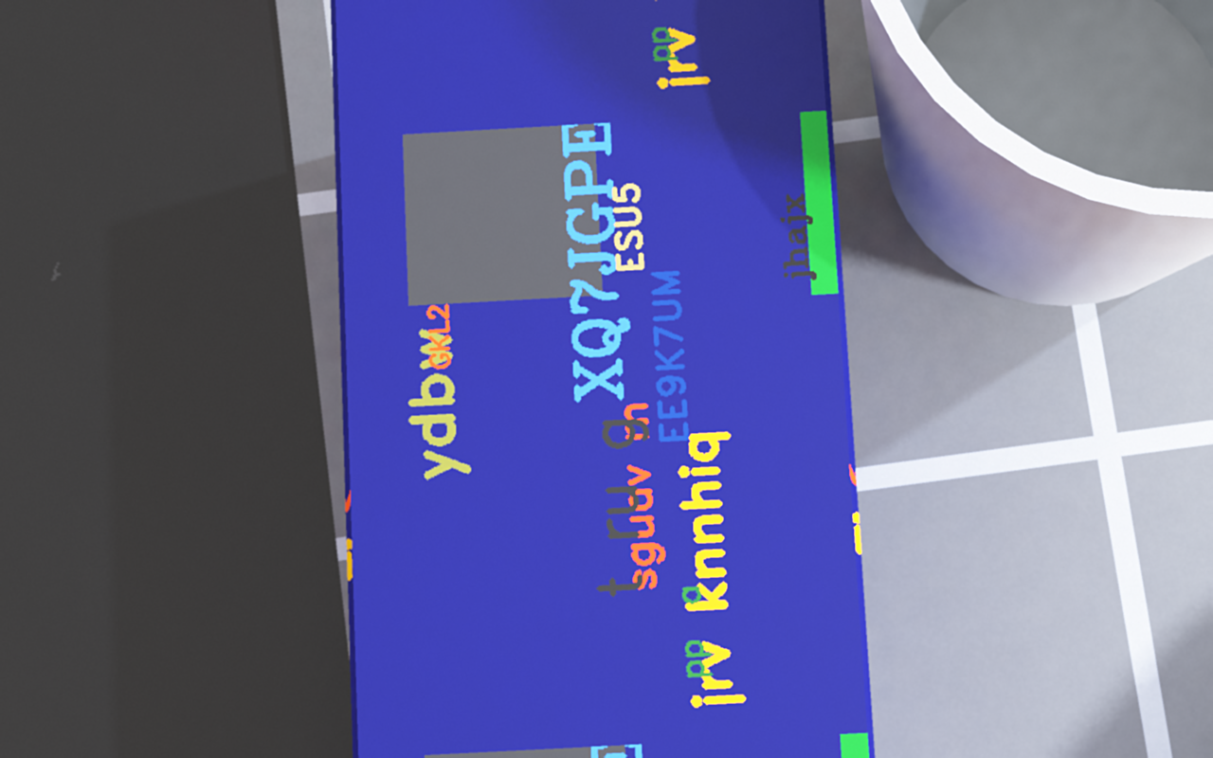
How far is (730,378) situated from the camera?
12.36 inches

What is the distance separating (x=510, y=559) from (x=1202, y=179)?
0.470ft

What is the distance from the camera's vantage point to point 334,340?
0.395m

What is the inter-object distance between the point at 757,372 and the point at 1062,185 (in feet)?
0.161

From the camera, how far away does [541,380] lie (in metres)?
0.315

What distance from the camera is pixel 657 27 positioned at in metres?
0.322

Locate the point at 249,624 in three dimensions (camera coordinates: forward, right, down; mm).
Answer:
(390, -56, 39)

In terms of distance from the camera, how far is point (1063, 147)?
392mm

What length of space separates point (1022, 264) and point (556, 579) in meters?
0.089

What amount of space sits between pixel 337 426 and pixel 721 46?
104 millimetres

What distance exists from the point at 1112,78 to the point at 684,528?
0.419 feet

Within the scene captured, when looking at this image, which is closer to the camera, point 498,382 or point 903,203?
point 498,382

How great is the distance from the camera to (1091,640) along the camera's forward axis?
0.382m

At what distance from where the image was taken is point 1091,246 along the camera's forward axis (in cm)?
31.9

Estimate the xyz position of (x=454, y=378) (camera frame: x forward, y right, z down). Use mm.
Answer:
(315, -19, 0)

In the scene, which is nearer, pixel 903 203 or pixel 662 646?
pixel 662 646

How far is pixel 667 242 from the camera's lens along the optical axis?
31.7 cm

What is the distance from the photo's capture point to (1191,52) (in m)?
0.394

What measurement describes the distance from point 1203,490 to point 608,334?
0.119 meters

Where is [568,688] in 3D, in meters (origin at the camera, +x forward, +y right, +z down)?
(0.308, -0.005, 0.038)
